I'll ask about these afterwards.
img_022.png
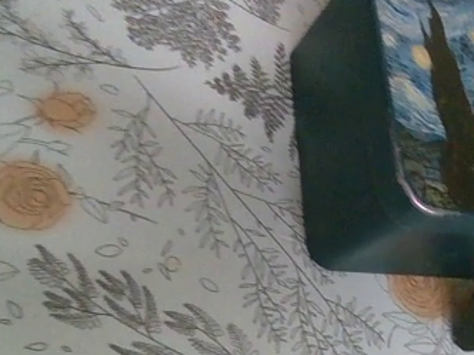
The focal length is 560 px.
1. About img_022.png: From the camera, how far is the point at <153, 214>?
228 mm
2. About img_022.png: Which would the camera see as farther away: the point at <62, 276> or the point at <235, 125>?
The point at <235, 125>
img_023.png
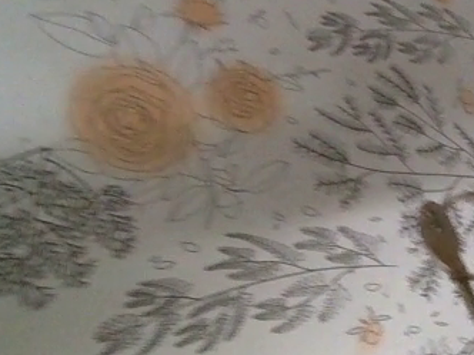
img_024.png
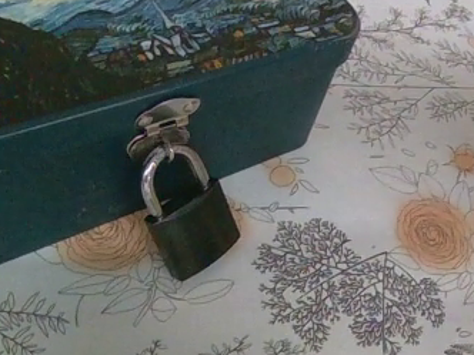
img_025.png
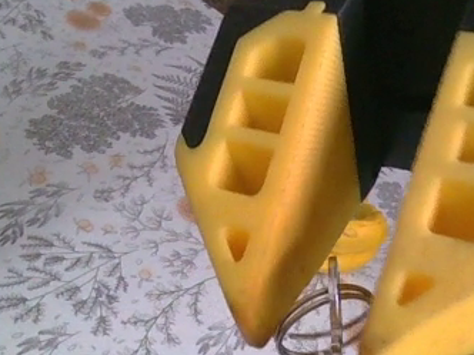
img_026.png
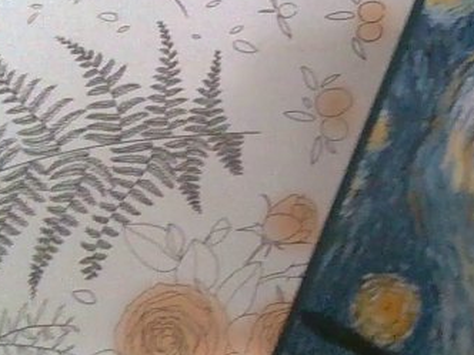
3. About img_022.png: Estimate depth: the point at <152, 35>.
267 mm
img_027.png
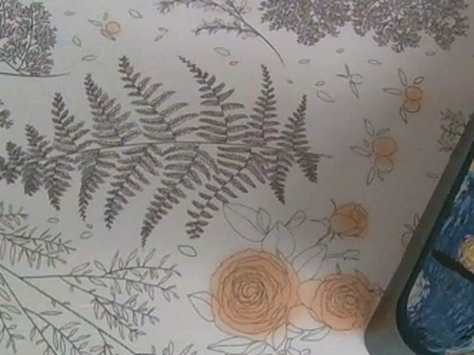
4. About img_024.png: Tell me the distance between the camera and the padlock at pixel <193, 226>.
213 mm
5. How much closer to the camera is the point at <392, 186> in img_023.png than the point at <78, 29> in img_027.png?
89 mm
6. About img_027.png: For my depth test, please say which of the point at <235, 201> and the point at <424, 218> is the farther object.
The point at <235, 201>
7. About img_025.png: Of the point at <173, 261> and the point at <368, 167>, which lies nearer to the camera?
The point at <368, 167>
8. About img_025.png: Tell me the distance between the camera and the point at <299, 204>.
106 mm
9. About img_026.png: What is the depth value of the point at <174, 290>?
195 mm
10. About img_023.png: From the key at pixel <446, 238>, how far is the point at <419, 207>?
18 mm
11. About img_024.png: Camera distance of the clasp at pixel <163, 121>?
192 mm
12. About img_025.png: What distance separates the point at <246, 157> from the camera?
110 mm
